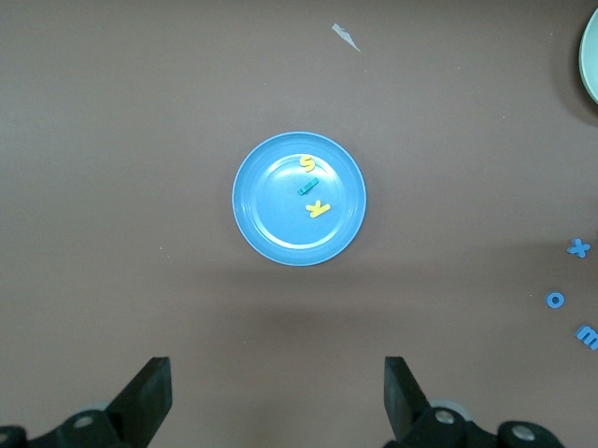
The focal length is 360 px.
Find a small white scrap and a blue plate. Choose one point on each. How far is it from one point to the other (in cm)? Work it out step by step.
Small white scrap: pixel (341, 32), depth: about 53.1 cm
Blue plate: pixel (275, 187), depth: about 55.0 cm
Difference in the image plane: about 24.8 cm
Depth difference = 55.0 - 53.1 = 1.9 cm
Distance = sqrt(difference in the image plane^2 + depth difference^2) = sqrt(24.8^2 + 1.9^2) = 24.9 cm
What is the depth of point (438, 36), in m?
0.525
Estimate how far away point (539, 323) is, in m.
0.561
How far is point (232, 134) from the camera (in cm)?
55.2
